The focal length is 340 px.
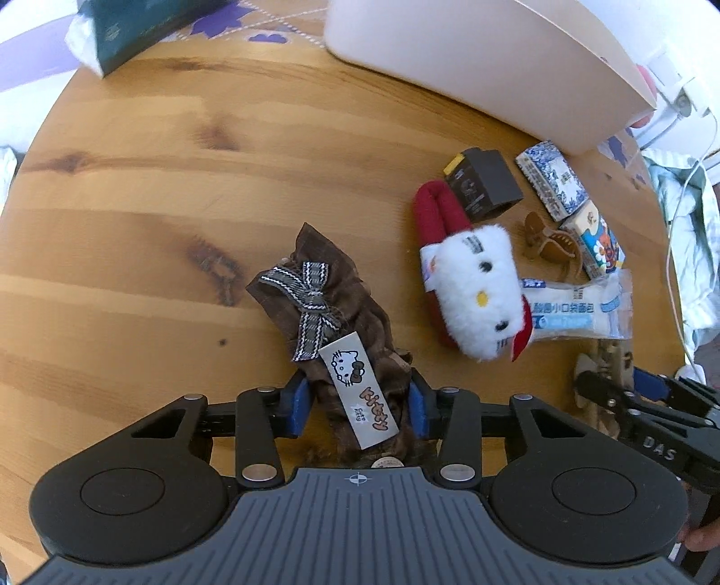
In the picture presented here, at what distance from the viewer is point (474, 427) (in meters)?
0.078

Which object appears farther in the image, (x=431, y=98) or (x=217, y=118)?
(x=431, y=98)

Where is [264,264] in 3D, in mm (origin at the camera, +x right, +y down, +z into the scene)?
(-53, -17, 180)

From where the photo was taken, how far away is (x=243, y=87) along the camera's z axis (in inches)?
8.01

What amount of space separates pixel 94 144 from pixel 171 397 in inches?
7.27

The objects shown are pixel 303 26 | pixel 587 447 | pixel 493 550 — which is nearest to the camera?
pixel 493 550

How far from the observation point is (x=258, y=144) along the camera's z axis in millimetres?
196

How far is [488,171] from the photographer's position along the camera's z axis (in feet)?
0.647

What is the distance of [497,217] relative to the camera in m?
0.231

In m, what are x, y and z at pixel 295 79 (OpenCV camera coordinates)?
(-0.050, -0.164, 0.215)

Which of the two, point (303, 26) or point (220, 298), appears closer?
point (220, 298)

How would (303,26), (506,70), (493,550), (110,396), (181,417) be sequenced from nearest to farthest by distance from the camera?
1. (493,550)
2. (181,417)
3. (110,396)
4. (506,70)
5. (303,26)

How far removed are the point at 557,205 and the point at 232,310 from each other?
0.254m

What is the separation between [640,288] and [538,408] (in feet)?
1.067

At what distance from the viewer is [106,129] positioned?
169mm

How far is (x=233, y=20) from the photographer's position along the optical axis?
0.218 m

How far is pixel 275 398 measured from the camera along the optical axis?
0.105 m

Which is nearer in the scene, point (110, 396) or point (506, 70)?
point (110, 396)

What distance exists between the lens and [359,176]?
20.8 centimetres

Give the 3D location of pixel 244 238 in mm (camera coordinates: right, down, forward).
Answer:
(-65, -32, 180)

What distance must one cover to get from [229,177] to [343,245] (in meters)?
0.083

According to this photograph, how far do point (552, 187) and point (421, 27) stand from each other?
16.1 cm

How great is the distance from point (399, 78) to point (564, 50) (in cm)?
13.5
